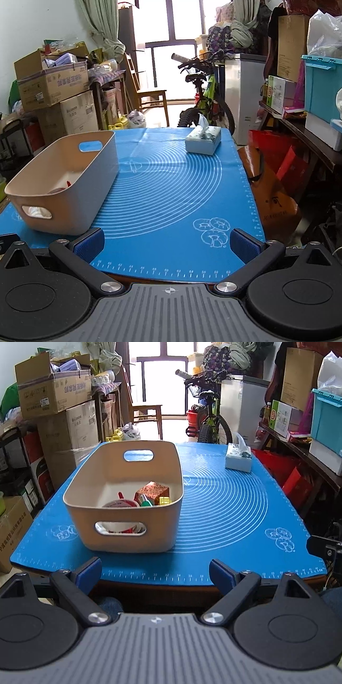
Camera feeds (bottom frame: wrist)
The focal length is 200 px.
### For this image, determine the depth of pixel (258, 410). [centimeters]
135.5cm.

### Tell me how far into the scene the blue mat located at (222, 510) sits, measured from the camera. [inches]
17.7in.

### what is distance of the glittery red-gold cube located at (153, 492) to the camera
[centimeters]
I'd say 42.8cm.

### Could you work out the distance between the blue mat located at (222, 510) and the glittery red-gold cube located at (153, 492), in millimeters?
163mm

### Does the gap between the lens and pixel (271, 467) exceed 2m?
nope

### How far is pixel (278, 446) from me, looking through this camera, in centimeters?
Depth: 125.0cm.

